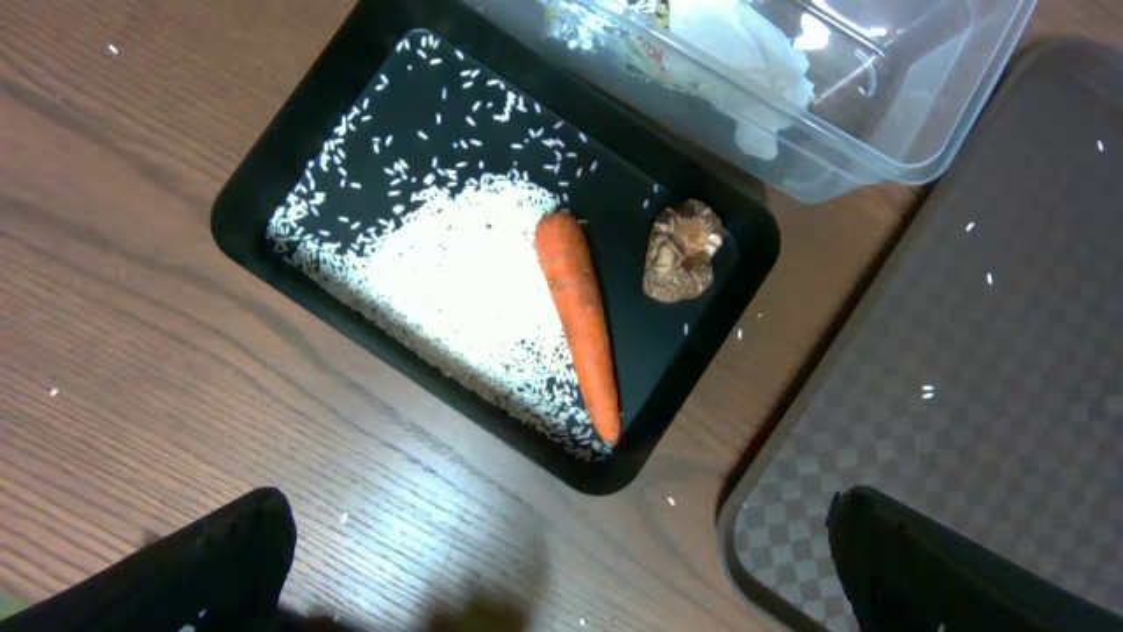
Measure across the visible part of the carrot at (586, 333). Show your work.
Physical size: about 13.5 cm
Edges: (551, 214), (618, 438)
Size in the image = sqrt((618 - 551)^2 + (438 - 214)^2) = 234 px
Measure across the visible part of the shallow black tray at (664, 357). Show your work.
Physical size: about 28.1 cm
Edges: (293, 93), (704, 370)
Size in the image = sqrt((704 - 293)^2 + (370 - 93)^2) = 496 px
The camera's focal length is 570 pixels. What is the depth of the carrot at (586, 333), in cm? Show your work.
Distance from the camera = focal length * physical size / size in the image = 570 * 13.5 / 234 = 32.9 cm
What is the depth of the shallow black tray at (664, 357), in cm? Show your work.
Distance from the camera = focal length * physical size / size in the image = 570 * 28.1 / 496 = 32.3 cm
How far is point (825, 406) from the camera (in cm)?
34.8
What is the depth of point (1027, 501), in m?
0.349
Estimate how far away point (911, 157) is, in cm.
27.2
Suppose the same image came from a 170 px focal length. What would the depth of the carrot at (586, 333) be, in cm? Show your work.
Distance from the camera = focal length * physical size / size in the image = 170 * 13.5 / 234 = 9.8 cm
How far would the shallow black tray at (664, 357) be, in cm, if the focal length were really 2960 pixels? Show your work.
Distance from the camera = focal length * physical size / size in the image = 2960 * 28.1 / 496 = 167.7 cm
